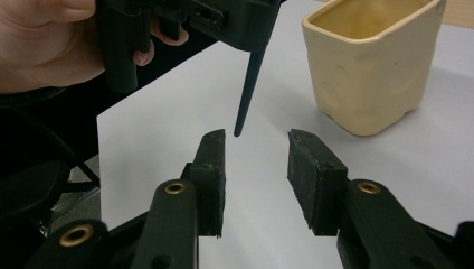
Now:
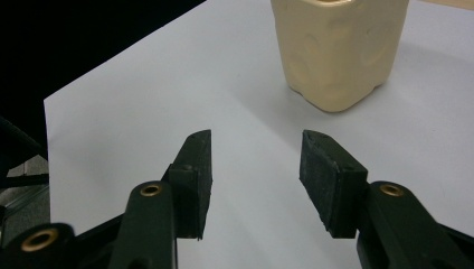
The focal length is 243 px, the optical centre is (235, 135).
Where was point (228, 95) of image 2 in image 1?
[262, 117]
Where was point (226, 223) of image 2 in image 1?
[257, 236]
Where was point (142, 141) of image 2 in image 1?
[182, 156]
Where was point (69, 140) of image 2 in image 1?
[118, 153]
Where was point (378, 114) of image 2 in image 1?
[409, 139]
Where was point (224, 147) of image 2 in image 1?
[257, 165]
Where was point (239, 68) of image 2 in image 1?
[272, 92]
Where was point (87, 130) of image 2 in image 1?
[134, 144]
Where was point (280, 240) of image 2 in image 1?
[308, 256]
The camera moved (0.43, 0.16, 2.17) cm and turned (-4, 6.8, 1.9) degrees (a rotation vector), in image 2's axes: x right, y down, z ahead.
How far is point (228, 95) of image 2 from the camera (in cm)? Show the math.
In image 1: (262, 117)
Lens distortion: small
With the camera's turn undone = (262, 117) rotated by (4, -6.8, -1.9) degrees = (232, 100)
Shift in y = 100 - 95 = 5 px, too small to triangulate
Estimated depth ≈ 29.2 cm
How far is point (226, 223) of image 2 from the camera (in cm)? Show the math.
In image 1: (257, 236)
Lens distortion: small
With the camera's turn undone = (257, 236) rotated by (4, -6.8, -1.9) degrees = (231, 216)
Shift in y = 216 - 223 = -7 px, too small to triangulate
Estimated depth ≈ 19.9 cm
